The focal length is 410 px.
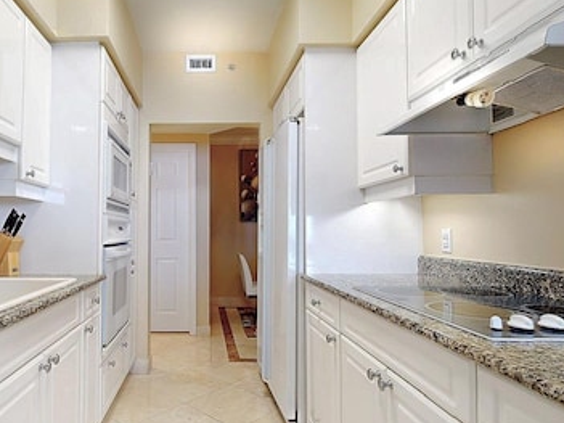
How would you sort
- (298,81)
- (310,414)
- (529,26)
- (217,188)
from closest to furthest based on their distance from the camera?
(529,26) < (310,414) < (298,81) < (217,188)

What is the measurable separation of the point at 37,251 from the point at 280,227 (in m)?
1.38

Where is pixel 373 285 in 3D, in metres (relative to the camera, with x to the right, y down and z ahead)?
(0.38, 0.33, 1.95)

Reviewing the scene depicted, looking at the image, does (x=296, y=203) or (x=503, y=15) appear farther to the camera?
(x=296, y=203)

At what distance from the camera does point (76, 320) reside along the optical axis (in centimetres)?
160

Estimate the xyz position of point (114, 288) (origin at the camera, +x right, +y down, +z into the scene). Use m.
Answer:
(-1.01, 0.47, 2.30)

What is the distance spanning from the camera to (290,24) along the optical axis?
267 cm

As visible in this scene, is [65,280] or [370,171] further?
[370,171]

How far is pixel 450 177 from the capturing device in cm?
192

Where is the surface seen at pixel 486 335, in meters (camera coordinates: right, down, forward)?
(0.42, 0.27, 1.01)

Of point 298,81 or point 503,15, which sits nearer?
point 503,15

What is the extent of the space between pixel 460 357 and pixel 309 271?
136 centimetres

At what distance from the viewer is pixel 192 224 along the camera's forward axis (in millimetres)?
4329

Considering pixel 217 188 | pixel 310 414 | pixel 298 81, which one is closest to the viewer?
pixel 310 414

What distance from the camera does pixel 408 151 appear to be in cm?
191

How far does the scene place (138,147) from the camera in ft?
10.2

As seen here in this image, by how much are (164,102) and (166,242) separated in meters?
1.64

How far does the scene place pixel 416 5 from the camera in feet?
6.25

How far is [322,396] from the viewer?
196cm

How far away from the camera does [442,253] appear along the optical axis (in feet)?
7.39

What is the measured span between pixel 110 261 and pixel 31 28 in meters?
1.28

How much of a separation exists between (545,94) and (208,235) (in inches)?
150

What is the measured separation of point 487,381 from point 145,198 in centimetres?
273
